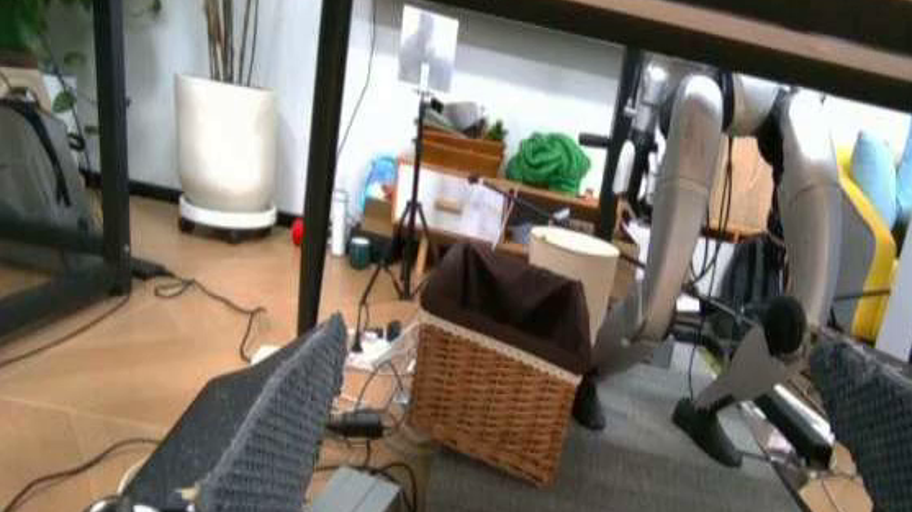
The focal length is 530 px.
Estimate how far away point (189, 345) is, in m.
1.431
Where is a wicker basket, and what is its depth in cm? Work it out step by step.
Location: (495, 403)
Edges: (416, 372), (565, 431)
Size in the image = √((565 − 416)² + (431 − 372)²) = 160 px
Actual size ≈ 28.7 cm
Distance = focal length × actual size ÷ size in the image = 530 × 28.7 ÷ 160 = 95.1 cm
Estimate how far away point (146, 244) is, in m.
2.040
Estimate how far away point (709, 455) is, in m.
1.236
